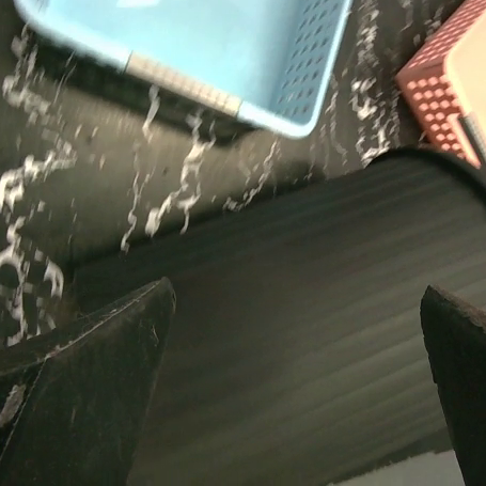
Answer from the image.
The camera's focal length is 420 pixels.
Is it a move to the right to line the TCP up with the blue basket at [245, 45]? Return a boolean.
False
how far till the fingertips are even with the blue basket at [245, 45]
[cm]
Approximately 29.5 centimetres.
